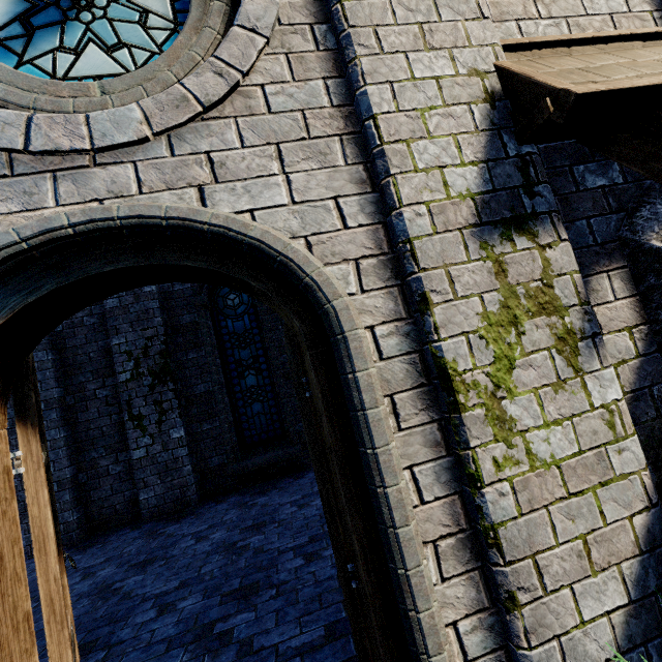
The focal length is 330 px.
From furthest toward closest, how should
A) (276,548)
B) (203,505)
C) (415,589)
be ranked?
(203,505) > (276,548) > (415,589)

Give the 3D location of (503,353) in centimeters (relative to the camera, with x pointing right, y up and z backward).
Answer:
(91, -12, -175)

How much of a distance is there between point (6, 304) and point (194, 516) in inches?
214

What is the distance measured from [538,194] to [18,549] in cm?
344

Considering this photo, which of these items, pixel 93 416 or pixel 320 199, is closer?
pixel 320 199

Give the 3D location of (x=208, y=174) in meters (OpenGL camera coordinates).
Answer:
(-0.66, 0.84, -1.77)

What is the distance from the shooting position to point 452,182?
1.86m

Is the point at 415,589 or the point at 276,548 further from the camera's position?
the point at 276,548

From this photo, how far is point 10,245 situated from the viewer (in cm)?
146

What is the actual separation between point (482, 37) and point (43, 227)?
265 cm

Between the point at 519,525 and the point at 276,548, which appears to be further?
the point at 276,548

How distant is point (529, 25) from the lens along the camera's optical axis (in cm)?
239

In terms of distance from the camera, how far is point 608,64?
7.08 ft

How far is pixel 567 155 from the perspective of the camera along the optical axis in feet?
7.43

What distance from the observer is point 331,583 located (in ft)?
9.98

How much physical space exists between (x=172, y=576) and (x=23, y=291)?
12.7 ft

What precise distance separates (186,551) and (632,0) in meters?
7.29

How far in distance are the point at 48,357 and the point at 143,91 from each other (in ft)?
21.2

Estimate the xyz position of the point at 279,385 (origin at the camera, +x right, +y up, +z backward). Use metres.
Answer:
(-1.06, -1.12, -6.85)

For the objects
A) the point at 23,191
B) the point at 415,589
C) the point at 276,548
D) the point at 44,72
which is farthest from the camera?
the point at 276,548

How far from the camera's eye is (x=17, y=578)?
1.68 m

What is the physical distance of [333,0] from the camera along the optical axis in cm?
195

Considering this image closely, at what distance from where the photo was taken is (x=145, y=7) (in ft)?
7.00
